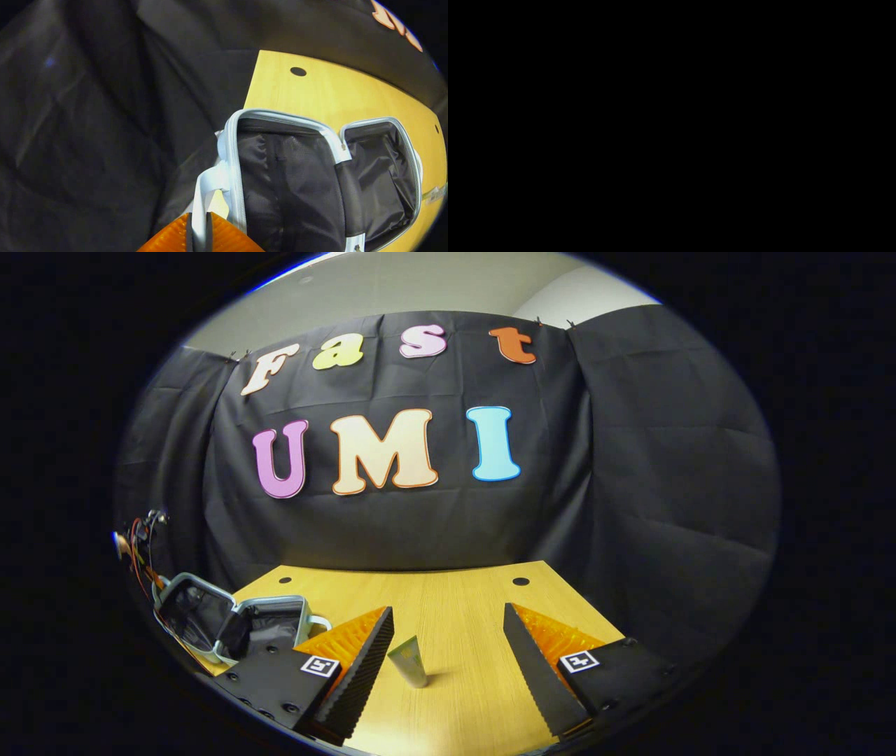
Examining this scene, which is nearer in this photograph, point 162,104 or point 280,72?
point 280,72

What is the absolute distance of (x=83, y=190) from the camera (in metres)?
0.297

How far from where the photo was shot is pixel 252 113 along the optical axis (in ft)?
0.652

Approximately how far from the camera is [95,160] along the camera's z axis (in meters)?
0.344

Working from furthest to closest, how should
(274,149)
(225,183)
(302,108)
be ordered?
(302,108) → (274,149) → (225,183)

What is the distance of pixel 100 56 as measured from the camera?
30.5 centimetres

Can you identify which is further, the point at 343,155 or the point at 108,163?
the point at 108,163

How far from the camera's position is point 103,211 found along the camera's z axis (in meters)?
0.353

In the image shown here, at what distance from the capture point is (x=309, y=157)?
214mm

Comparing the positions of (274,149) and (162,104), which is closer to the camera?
(274,149)

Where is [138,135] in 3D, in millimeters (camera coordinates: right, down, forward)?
(-280, 32, 507)

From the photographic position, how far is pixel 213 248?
74mm

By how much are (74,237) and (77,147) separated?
0.316m

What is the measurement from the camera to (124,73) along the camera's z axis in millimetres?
404

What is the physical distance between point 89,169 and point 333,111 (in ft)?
1.986

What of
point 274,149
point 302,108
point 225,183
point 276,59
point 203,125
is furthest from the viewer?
point 203,125

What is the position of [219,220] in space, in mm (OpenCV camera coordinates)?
(-2, 81, 110)

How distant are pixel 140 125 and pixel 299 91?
0.483m

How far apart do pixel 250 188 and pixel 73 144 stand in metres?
0.394

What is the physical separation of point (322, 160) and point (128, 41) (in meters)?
0.557

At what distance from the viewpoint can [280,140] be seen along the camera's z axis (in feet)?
0.754

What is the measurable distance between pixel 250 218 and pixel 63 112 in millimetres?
409

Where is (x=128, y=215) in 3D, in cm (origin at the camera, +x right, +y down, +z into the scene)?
(-33.9, 35.9, 45.4)
